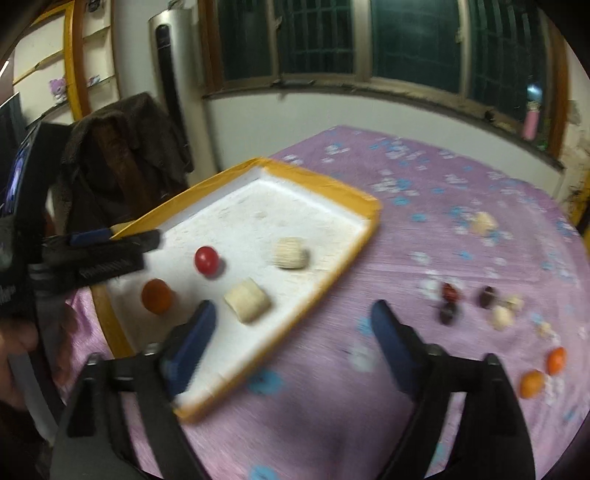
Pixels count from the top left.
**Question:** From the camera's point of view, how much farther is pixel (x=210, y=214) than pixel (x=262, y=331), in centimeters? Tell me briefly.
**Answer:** Looks like 11.8 cm.

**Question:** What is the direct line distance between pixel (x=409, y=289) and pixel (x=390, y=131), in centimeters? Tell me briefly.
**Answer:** Just about 118.7 cm.

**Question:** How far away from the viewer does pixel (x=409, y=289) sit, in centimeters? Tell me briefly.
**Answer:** Roughly 20.8 cm from the viewpoint.

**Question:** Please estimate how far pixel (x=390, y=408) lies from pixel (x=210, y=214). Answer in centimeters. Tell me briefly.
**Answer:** Around 30.6 cm.

